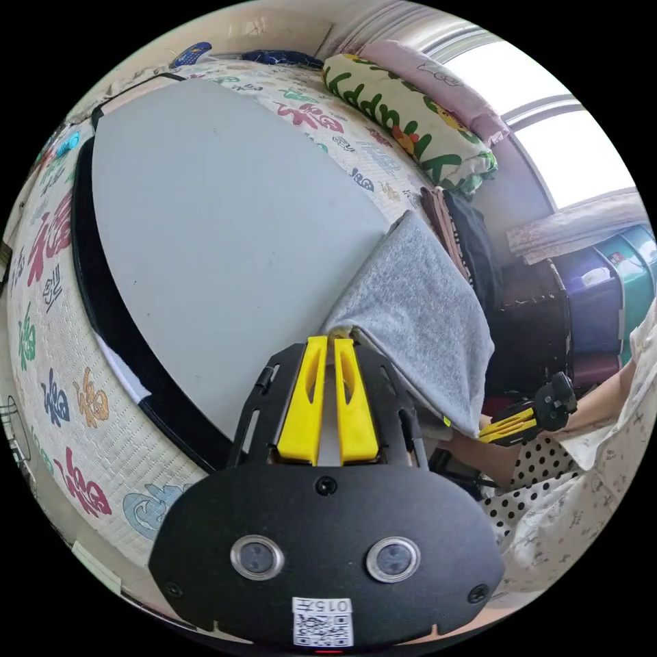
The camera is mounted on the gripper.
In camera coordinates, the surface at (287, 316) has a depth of 0.29 meters.
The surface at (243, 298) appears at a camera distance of 0.26 meters.
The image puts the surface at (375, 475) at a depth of 0.05 meters.
